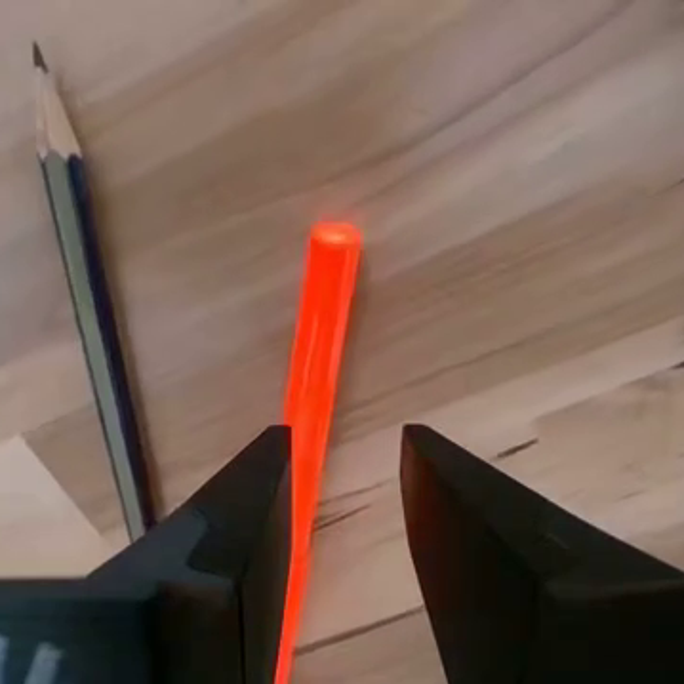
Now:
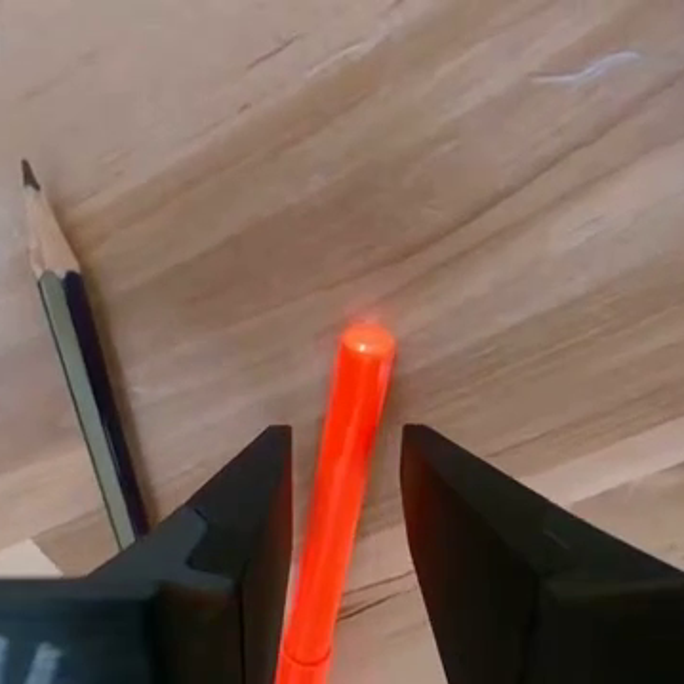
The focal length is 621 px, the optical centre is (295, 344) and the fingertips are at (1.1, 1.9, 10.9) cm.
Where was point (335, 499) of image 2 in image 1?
[312, 397]
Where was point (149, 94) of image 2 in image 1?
out of view
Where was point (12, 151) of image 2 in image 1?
[23, 37]
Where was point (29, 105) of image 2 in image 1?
out of view
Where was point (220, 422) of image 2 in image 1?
[206, 319]
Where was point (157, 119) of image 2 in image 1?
[162, 11]
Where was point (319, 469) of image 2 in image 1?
[297, 368]
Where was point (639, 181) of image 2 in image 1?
[606, 94]
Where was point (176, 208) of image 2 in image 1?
[176, 100]
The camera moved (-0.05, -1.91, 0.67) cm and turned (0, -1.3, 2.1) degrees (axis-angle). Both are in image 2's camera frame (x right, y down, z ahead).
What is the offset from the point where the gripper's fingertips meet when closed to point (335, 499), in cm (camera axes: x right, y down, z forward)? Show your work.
In image 1: (312, 397)
Lens distortion: small
Corrected for the turn = (312, 397) rotated by (0, 1.3, -2.1) degrees = (328, 396)
Shift in y = 396 - 499 = -103 px
Pixels from centre = 396 - 344 = 52 px
Depth = (focal length * move down - pixels from centre * move ahead) / shift = (621 * (-1.91) - 52 * 0.67) / (-103) = (-1186.11 - 34.84) / (-103) = -1220.95 / (-103) = 11.9 cm
Right of the camera = (x - centre x) * depth / focal length = (335 - 295) * 11.9 / 621 = 0.8 cm
Down from the camera = (y - centre y) * depth / focal length = (499 - 344) * 11.9 / 621 = 3.0 cm
Offset = (right, down, depth) - fingertips = (0.8, 3.0, 11.9) - (1.1, 1.9, 10.9) = (-0.3, 1.1, 1.0) cm
Would the fingertips close on that exact spot? maybe
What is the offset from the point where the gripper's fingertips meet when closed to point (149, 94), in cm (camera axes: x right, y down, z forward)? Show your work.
In image 1: out of view, so can't triangulate
Depth ~ 9.2 cm
Right of the camera = (x - centre x) * depth / focal length = (149 - 295) * 9.2 / 621 = -2.2 cm
Down from the camera = (y - centre y) * depth / focal length = (94 - 344) * 9.2 / 621 = -3.7 cm
Offset = (right, down, depth) - fingertips = (-2.2, -3.7, 9.2) - (1.1, 1.9, 10.9) = (-3.3, -5.6, -1.7) cm
Would the fingertips close on that exact spot? no
